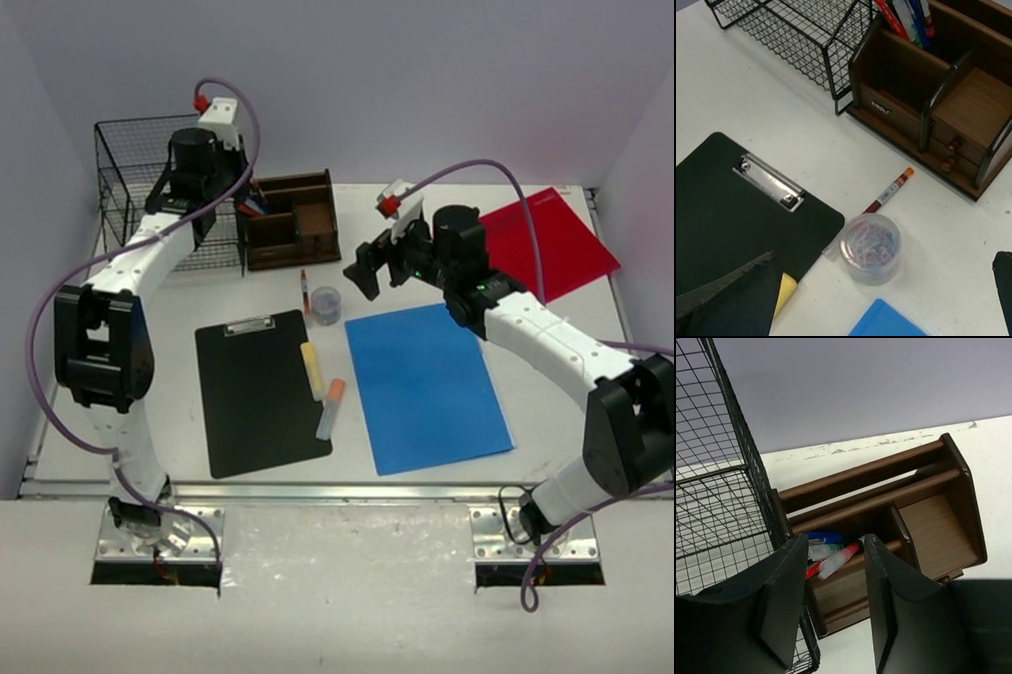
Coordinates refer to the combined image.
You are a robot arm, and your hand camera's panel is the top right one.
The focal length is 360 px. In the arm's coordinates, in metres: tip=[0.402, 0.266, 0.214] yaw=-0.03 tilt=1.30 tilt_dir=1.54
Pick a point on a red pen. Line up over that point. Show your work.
Red pen: at (889, 191)
Where the gripper would land: (890, 332)
Error right in the image ≈ 0.000 m
Error up in the image ≈ 0.152 m
Image right, in the arm's axes = (cos(yaw), sin(yaw)) = (cos(-0.03), sin(-0.03)) = (1.000, -0.030)
Image up, in the arm's axes = (-sin(yaw), cos(yaw)) = (0.030, 1.000)
Move = error right · image right + error up · image up = 0.000 · (1.000, -0.030) + 0.152 · (0.030, 1.000) = (0.005, 0.152) m
Goal = tip + move = (0.402, 0.266) + (0.005, 0.152) = (0.407, 0.418) m
Length of the move = √(0.005² + 0.152²) = 0.152 m
Already lined up (within 0.02 m)? 0.152 ≥ 0.02, so no
